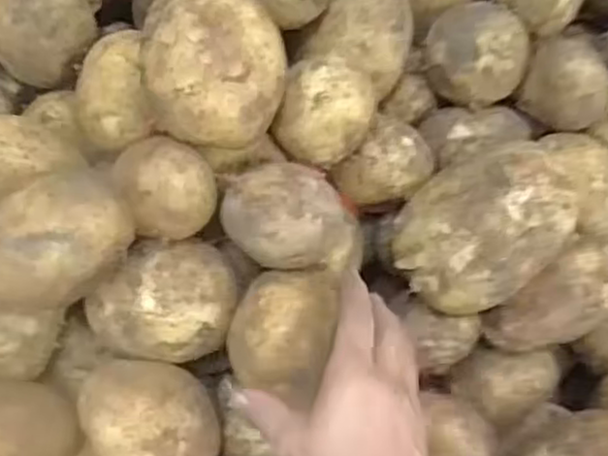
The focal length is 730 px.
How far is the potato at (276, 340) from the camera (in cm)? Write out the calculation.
Opposite edges: (299, 270), (299, 409)
True size: about 8.6 cm
Apparent size = 409 - 270 = 139 px
Depth = focal length * true size / apparent size = 730 * 8.6 / 139 = 45.2 cm
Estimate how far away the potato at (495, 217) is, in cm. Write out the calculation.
Opposite edges: (411, 290), (556, 162)
True size: about 12.6 cm
Apparent size = sqrt((556 - 411)^2 + (290 - 162)^2) = 193 px
Depth = focal length * true size / apparent size = 730 * 12.6 / 193 = 47.7 cm
